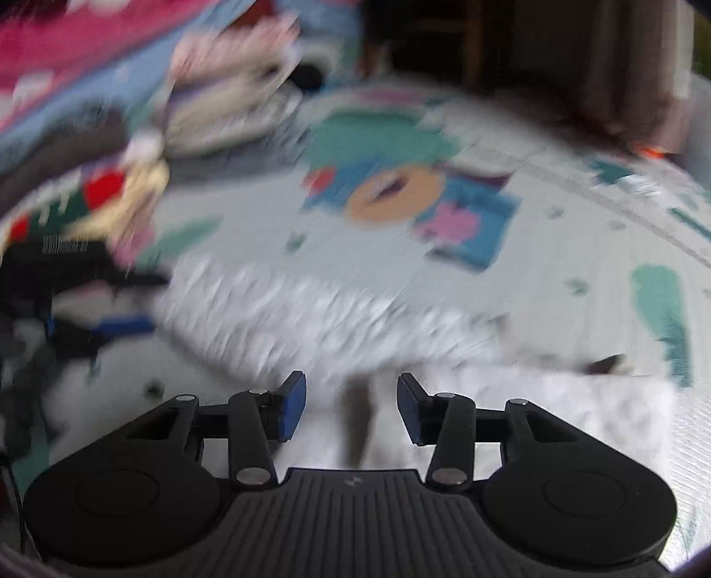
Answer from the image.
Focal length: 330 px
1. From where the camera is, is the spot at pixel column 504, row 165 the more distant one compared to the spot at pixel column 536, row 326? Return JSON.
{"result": true}
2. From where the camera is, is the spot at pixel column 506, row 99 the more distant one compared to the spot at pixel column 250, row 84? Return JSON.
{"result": true}
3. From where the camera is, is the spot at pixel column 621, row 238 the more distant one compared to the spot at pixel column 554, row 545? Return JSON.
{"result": true}
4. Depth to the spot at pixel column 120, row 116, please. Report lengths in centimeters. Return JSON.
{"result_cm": 31.1}
